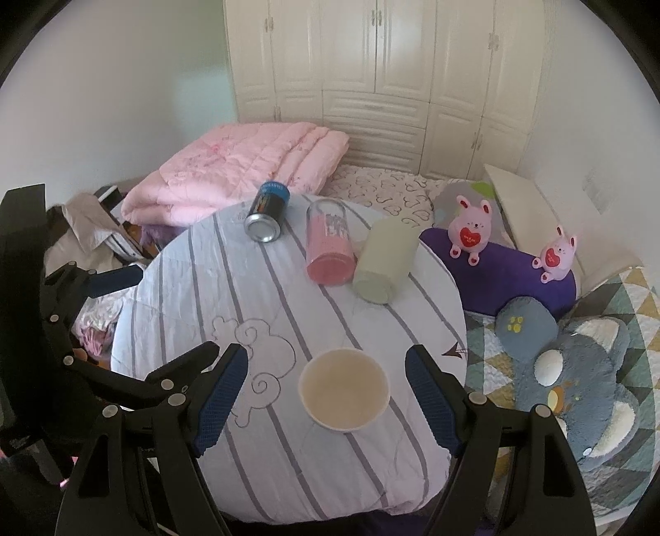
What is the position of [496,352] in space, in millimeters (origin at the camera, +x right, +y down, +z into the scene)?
(496, 203, 597)

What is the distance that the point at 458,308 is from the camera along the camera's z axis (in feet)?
1.099

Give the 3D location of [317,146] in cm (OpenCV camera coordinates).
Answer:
(-4.1, -72.7, 122.2)

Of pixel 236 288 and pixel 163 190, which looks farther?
pixel 163 190

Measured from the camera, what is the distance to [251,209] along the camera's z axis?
1.319 feet

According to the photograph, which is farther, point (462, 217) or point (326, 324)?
point (462, 217)

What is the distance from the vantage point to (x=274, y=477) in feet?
0.667

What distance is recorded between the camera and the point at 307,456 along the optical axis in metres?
0.220

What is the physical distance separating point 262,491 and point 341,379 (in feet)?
0.525

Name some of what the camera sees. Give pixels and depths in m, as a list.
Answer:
- round striped table (264, 313): 0.336 m
- white paper cup (343, 389): 0.185 m

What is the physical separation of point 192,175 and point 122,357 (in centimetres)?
91.5

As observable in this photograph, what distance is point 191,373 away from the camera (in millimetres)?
117

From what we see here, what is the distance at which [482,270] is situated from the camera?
0.582 meters

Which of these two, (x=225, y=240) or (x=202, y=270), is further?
(x=225, y=240)

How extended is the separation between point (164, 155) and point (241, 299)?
9.071ft

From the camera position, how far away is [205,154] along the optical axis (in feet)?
3.634

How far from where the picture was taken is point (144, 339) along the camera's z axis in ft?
0.994

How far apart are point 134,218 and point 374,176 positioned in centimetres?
137.3
